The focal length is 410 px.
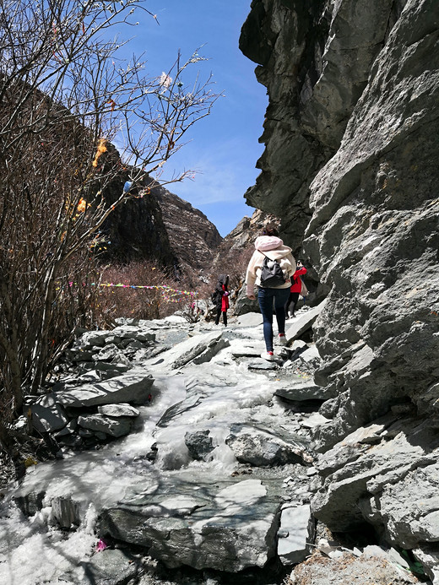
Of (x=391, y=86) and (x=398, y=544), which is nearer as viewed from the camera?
(x=398, y=544)

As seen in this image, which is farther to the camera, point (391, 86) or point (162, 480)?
point (162, 480)

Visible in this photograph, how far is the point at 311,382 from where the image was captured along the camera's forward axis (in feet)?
13.1

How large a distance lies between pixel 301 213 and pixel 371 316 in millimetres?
13697

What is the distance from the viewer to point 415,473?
1704 mm

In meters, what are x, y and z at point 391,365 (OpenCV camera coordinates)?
(0.81, 0.35, 1.92)

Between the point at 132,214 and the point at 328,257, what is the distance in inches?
1569

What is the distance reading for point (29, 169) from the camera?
4.14 m

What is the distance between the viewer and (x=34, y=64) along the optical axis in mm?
3125

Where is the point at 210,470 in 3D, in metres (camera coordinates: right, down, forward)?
(-0.07, 1.41, 3.23)

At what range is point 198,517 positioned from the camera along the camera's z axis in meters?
2.48

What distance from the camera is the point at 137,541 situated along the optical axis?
2.58 metres

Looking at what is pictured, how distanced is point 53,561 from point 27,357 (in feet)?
8.36

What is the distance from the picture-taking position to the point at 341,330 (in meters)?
2.55

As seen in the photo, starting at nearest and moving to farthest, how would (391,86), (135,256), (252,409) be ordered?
1. (391,86)
2. (252,409)
3. (135,256)

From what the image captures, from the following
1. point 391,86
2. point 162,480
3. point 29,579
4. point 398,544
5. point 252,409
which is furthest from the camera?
point 252,409

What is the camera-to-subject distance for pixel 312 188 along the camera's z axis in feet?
9.80

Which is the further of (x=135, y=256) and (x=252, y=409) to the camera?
(x=135, y=256)

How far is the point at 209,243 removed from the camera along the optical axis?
214ft

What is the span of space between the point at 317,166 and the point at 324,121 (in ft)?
7.77

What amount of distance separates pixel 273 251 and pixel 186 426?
8.00 ft

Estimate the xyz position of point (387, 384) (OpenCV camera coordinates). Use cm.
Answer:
(86, 47, 209)

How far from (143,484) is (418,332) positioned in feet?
7.81
